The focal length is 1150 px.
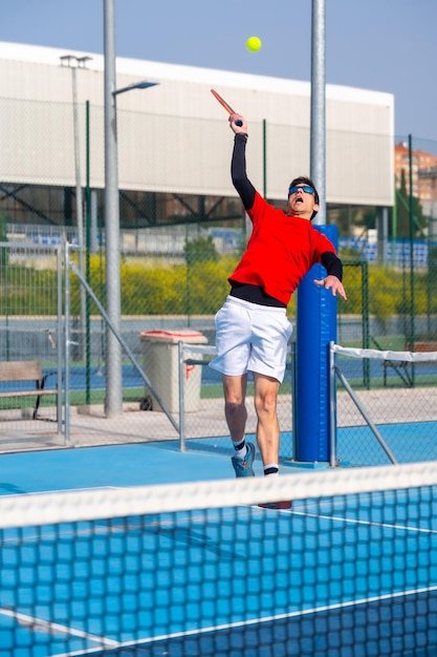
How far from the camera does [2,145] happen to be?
20688 millimetres

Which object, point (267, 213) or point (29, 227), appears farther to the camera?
point (29, 227)

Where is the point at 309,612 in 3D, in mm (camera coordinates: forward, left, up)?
(4758, -378, -1176)

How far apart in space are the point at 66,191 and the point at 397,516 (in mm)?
15389

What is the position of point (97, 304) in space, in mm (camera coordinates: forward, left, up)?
(10883, 1144, 224)

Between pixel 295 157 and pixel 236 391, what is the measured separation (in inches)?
599

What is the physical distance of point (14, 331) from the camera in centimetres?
1360

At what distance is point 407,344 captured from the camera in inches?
747

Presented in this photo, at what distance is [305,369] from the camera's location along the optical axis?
364 inches

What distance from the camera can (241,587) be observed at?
17.1 ft

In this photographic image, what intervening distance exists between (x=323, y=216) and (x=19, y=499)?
698 cm

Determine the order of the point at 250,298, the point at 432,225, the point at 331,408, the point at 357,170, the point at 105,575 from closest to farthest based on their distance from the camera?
the point at 105,575
the point at 250,298
the point at 331,408
the point at 432,225
the point at 357,170

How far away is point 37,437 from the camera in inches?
438

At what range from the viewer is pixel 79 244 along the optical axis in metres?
16.2

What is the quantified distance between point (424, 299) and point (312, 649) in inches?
665

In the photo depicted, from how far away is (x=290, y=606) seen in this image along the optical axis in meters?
4.91

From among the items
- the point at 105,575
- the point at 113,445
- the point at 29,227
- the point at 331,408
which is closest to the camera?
the point at 105,575

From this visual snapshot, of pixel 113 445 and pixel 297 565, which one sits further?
pixel 113 445

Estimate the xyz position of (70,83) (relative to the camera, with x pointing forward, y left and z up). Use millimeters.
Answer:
(27391, 3530, 5846)

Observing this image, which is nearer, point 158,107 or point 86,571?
point 86,571

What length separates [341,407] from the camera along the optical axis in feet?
48.4

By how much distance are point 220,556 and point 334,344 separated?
3.69 m

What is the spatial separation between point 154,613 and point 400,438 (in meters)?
6.96
